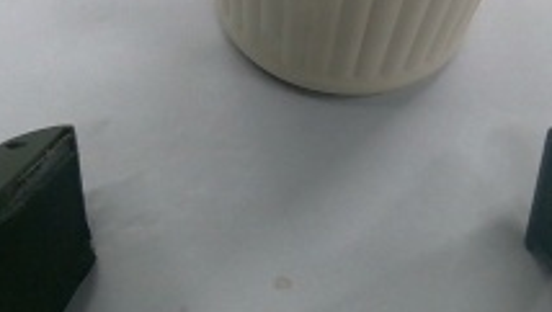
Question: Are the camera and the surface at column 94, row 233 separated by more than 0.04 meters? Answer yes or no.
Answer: yes

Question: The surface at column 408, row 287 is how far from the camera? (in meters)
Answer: Depth: 0.101 meters.

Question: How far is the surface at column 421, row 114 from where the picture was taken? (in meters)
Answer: Approximately 0.117 meters.

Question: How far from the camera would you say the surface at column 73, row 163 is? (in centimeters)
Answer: Maybe 8.6 centimeters.

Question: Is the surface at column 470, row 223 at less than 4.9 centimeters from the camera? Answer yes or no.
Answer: no

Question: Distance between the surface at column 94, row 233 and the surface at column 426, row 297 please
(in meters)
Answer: My estimate is 0.062 meters.

